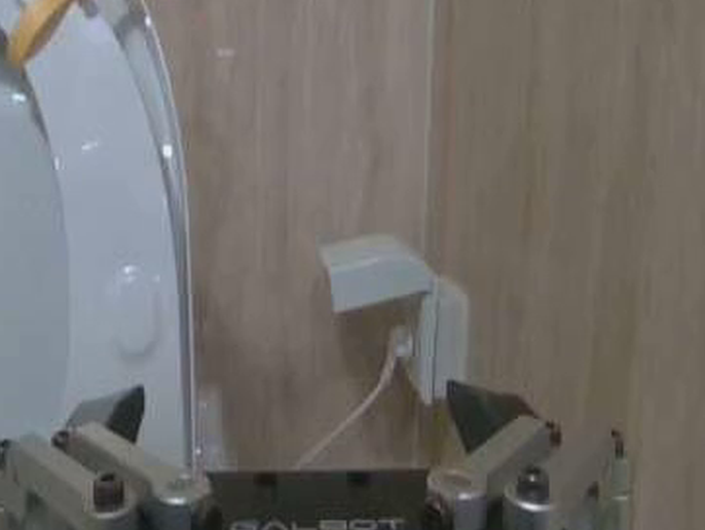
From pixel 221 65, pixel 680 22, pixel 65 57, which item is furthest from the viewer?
pixel 221 65

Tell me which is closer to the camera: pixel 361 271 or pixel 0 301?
pixel 0 301

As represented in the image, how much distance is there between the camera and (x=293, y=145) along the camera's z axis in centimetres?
75.6

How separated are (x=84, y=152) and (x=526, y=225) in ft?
1.24

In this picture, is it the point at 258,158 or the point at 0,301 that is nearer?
the point at 0,301

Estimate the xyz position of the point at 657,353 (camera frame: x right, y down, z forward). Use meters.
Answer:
(0.191, 0.041, 0.426)

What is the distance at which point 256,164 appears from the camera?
74.9 centimetres

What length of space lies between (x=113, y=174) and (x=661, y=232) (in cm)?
37.2

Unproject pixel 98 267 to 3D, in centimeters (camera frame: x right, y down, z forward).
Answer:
(-18.3, 0.2, 43.5)

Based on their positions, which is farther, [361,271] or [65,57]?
[361,271]

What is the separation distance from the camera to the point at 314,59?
75.6cm

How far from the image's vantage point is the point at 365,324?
2.543 feet

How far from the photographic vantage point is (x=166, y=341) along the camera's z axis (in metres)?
0.43

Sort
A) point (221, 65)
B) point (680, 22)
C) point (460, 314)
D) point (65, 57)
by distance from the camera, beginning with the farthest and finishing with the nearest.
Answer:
1. point (221, 65)
2. point (460, 314)
3. point (65, 57)
4. point (680, 22)

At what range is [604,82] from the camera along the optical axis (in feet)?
1.55

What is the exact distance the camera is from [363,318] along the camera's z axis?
77.5cm

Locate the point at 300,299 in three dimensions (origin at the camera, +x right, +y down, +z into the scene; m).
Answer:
(-0.064, 0.030, 0.766)

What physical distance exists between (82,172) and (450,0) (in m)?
0.47

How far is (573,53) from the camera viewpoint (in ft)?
1.67

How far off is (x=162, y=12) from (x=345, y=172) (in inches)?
10.41

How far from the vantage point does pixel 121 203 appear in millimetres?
444

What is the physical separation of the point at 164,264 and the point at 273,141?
1.092ft
